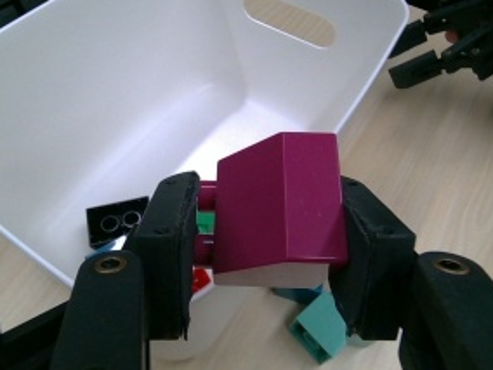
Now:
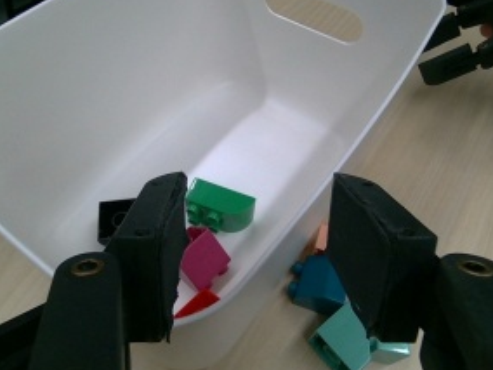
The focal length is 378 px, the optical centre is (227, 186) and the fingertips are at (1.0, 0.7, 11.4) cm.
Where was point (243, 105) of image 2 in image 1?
[225, 106]
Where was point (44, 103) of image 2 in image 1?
[34, 106]
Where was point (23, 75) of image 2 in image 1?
[14, 80]
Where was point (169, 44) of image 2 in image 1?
[153, 48]
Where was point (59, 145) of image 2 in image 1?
[49, 146]
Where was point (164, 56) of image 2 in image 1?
[148, 60]
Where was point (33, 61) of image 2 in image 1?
[24, 66]
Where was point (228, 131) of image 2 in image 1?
[211, 131]
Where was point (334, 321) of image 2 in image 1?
[312, 309]
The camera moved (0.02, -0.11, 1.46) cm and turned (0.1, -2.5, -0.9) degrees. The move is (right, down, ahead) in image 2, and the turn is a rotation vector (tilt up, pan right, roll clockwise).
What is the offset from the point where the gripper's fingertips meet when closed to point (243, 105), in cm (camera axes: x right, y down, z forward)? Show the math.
Same point in image 1: (225, 106)
Lens distortion: small
Without the rotation = (225, 106) rotated by (-0.1, 2.5, 0.9) degrees = (243, 107)
Shift in y = 107 − 105 = 2 px, too small to triangulate
Depth by eye ≈ 36.1 cm
Right of the camera = (x − centre x) × depth ÷ focal length = (243 − 227) × 36.1 ÷ 378 = 1.5 cm
Down from the camera = (y − centre y) × depth ÷ focal length = (105 − 186) × 36.1 ÷ 378 = -7.7 cm
From the fingertips = (right, down, depth) − fingertips = (1.5, -7.7, 36.1) − (1.0, 0.7, 11.4) = (0.5, -8.4, 24.7) cm
If I closed now, would that point be between the fingertips? no
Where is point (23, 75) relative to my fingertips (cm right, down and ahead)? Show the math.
Same point in image 1: (14, 80)
Lens distortion: small
Without the rotation = (14, 80) rotated by (-0.1, 2.5, 0.9) degrees = (37, 80)
Shift in x = 37 − 23 = 14 px
Pixels from centre = 37 − 227 = -190 px
Depth = (focal length × move right − pixels from centre × move ahead) ÷ shift = (378 × 0.02 − (-190) × 1.46) ÷ 14 = (7.56 − (-277.4)) ÷ 14 = 284.96 ÷ 14 = 20.4 cm
Right of the camera = (x − centre x) × depth ÷ focal length = (23 − 227) × 20.4 ÷ 378 = -11.0 cm
Down from the camera = (y − centre y) × depth ÷ focal length = (75 − 186) × 20.4 ÷ 378 = -6.0 cm
From the fingertips = (right, down, depth) − fingertips = (-11.0, -6.0, 20.4) − (1.0, 0.7, 11.4) = (-12.0, -6.7, 9.0) cm
If I closed now, would that point be between the fingertips? no
